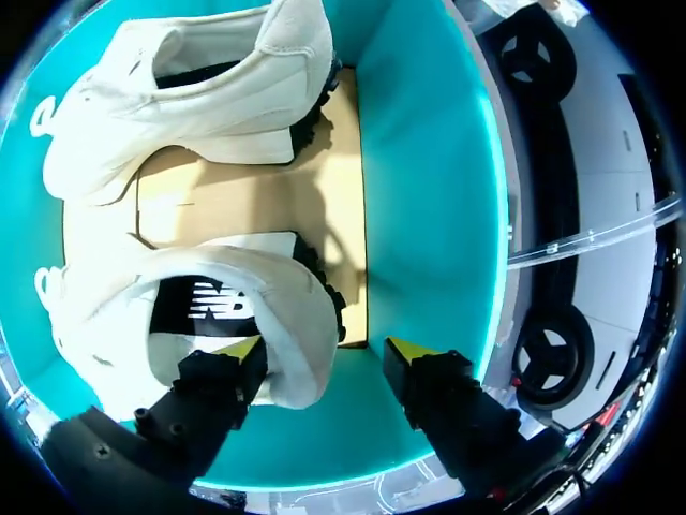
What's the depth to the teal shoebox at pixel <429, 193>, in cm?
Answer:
Estimated at 10.5 cm.
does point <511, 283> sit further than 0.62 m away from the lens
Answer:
No
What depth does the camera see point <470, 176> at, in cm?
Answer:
Its depth is about 7.6 cm.
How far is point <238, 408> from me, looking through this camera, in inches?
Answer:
About 2.5 in from the camera.
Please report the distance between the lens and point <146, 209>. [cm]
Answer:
Point <146, 209> sits about 14.8 cm away.
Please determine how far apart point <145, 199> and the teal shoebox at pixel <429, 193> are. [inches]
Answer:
Best guess: 8.8 in.
